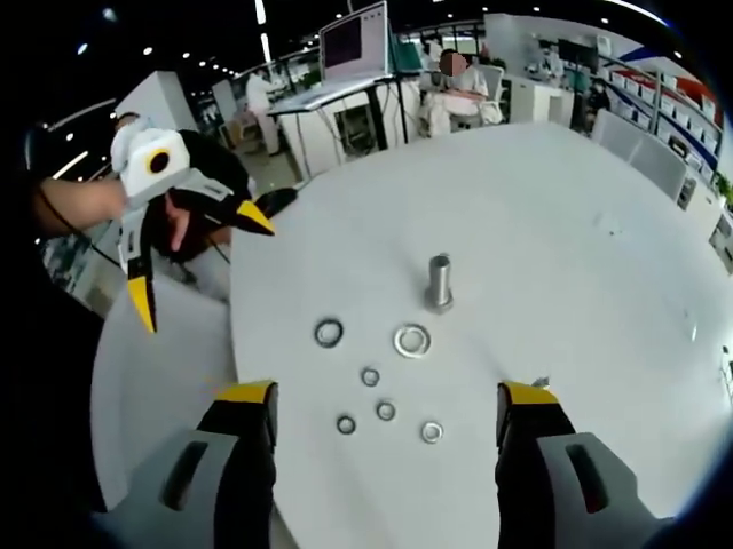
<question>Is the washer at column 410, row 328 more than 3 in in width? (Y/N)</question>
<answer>N</answer>
